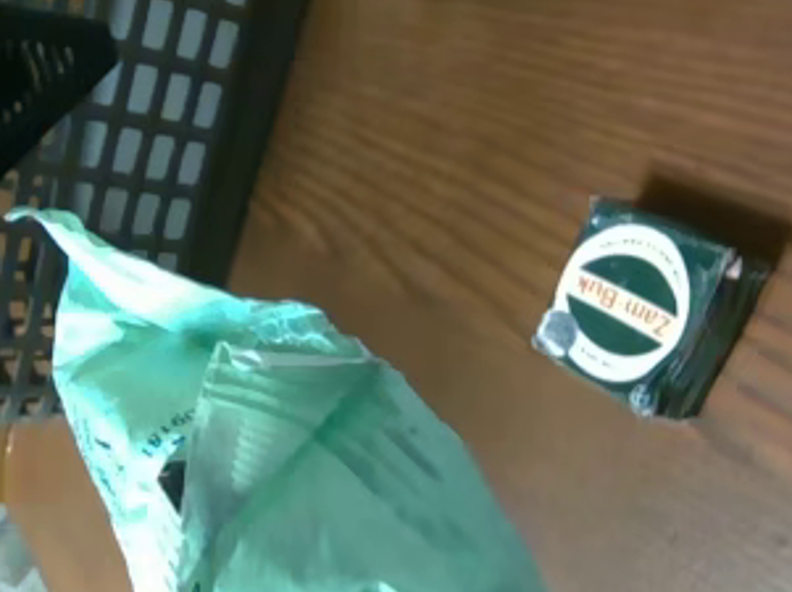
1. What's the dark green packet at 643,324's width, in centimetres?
Approximately 6.4 centimetres.
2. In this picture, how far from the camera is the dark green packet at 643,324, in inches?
Somewhere near 11.6 inches.
